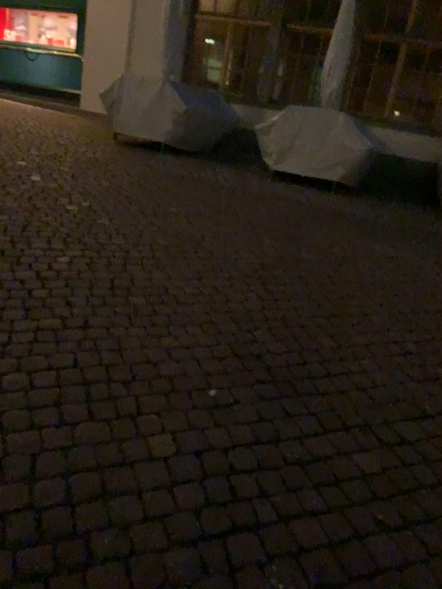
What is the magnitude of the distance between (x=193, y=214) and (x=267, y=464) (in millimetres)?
2890

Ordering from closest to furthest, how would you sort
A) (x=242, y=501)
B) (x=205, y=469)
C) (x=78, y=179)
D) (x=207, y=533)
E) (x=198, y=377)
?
(x=207, y=533) < (x=242, y=501) < (x=205, y=469) < (x=198, y=377) < (x=78, y=179)

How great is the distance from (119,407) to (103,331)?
55 centimetres

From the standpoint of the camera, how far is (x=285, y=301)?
2965 mm

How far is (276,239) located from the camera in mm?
4078

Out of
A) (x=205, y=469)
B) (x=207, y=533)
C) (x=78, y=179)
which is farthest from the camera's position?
(x=78, y=179)

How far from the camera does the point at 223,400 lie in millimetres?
2041

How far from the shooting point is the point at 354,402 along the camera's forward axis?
2.17 m

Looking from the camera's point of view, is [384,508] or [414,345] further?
[414,345]

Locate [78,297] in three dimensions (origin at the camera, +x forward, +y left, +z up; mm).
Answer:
(2627, 755, -47)

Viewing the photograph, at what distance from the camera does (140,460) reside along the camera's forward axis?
1663mm

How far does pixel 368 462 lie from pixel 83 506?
1.02m

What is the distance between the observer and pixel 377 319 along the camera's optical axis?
2959 mm

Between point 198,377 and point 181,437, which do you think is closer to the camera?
point 181,437

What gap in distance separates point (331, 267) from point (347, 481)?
216 centimetres

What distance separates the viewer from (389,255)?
13.6 ft

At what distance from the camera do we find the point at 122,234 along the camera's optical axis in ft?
11.7

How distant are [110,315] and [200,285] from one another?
0.68 meters

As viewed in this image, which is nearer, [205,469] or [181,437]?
[205,469]

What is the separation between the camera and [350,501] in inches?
64.3

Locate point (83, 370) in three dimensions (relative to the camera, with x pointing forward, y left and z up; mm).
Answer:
(2061, 573, -344)

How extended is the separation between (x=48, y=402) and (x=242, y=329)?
3.55 ft

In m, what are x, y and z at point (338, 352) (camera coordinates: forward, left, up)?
(2.54, -0.61, -0.33)
